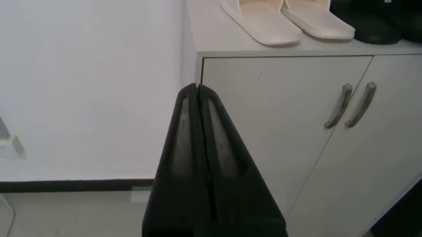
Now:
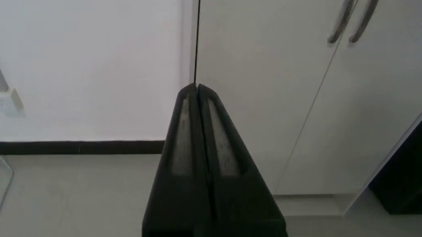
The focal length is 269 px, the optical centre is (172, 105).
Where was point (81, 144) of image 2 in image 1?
[81, 183]
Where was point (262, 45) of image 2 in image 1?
[261, 131]
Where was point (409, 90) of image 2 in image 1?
[403, 162]
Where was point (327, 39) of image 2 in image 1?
[324, 124]
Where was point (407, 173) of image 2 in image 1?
[402, 217]
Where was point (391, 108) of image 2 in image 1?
[385, 175]
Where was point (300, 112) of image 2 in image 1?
[297, 180]
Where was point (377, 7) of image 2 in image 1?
[373, 99]
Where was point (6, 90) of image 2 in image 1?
[8, 137]
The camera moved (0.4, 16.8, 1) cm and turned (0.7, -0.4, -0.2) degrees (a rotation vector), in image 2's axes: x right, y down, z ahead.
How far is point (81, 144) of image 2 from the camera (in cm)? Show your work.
In image 1: (81, 183)
Lens distortion: small
Corrected for the turn = (81, 183) rotated by (-0.7, 0.4, 0.2) degrees = (82, 186)
Disparity in y = 186 - 144 = 42 px
Pixels from centre = 186 - 105 = 81 px
Depth = (focal length * move down - pixels from centre * move ahead) / disparity = (269 * 16.8 - 81 * 1) / 42 = (4519.2 - 81) / 42 = 4438.2 / 42 = 105.7 cm
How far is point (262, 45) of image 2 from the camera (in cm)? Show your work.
In image 1: (261, 131)
Lens distortion: small
Corrected for the turn = (261, 131) rotated by (-0.7, 0.4, 0.2) degrees = (263, 135)
Disparity in y = 135 - 45 = 90 px
Pixels from centre = 135 - 105 = 30 px
Depth = (focal length * move down - pixels from centre * move ahead) / disparity = (269 * 16.8 - 30 * 1) / 90 = (4519.2 - 30) / 90 = 4489.2 / 90 = 49.9 cm
